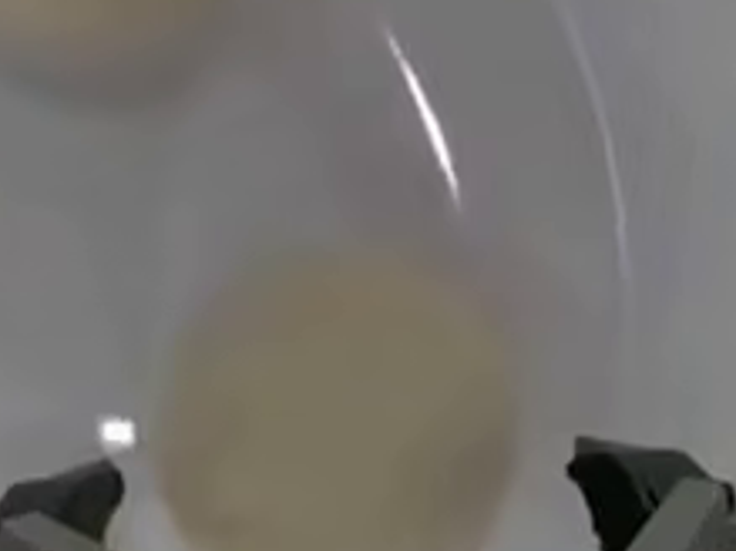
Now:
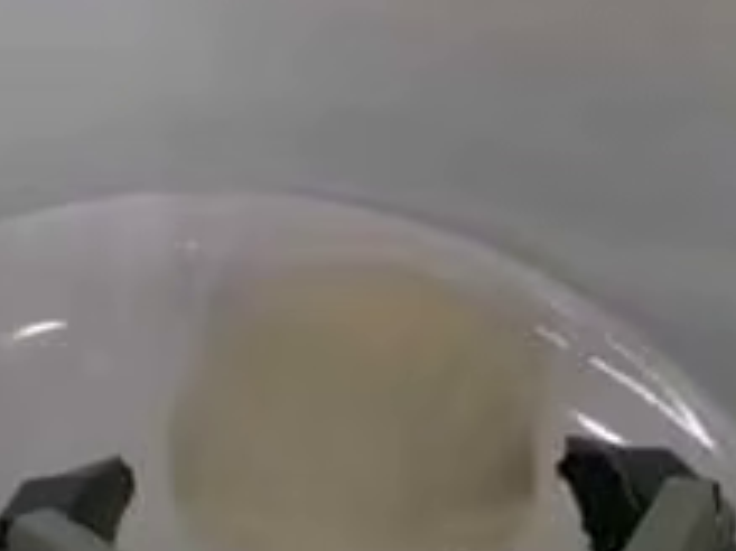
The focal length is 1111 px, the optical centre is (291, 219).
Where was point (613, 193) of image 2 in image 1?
out of view
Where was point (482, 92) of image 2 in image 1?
out of view
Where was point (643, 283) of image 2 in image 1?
out of view
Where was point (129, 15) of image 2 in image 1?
out of view
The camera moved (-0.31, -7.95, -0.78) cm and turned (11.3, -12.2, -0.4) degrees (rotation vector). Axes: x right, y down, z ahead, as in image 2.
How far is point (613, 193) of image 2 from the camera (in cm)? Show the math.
Match in image 1: out of view, so can't triangulate
Depth by eye ~ 28.6 cm
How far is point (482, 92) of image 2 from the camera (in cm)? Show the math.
Match in image 1: out of view, so can't triangulate
Depth by eye ~ 28.7 cm
